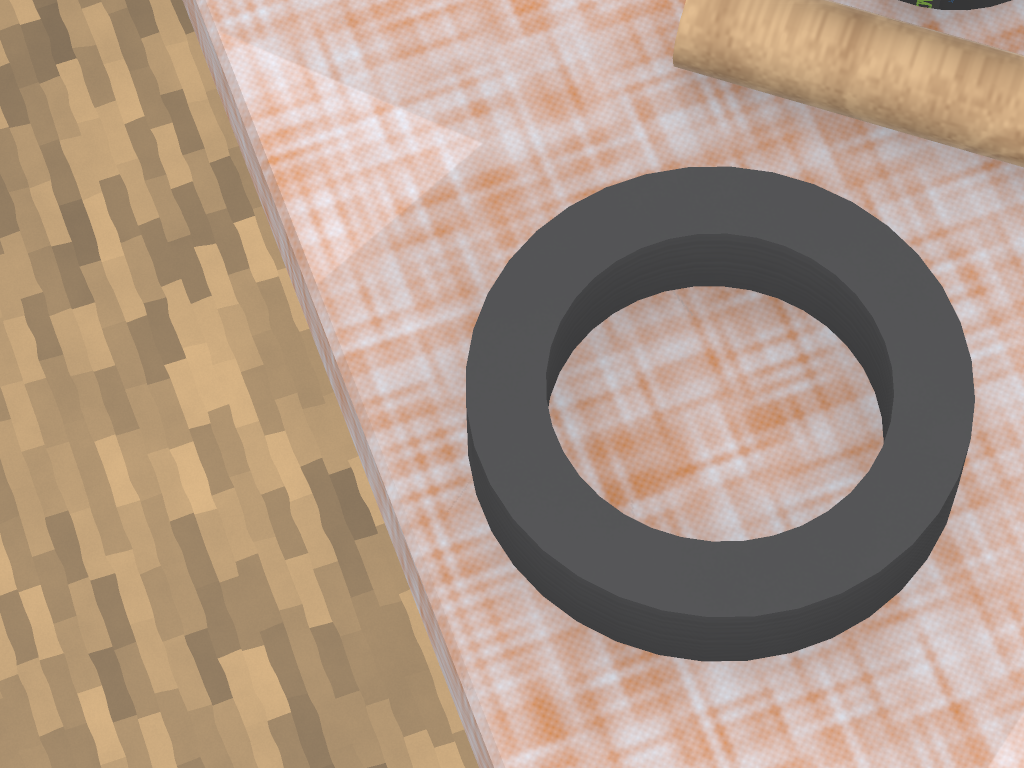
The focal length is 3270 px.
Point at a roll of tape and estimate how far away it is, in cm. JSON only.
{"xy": [762, 255], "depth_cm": 73.7}
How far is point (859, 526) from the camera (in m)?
0.70
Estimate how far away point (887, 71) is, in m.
0.75
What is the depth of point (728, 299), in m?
0.75
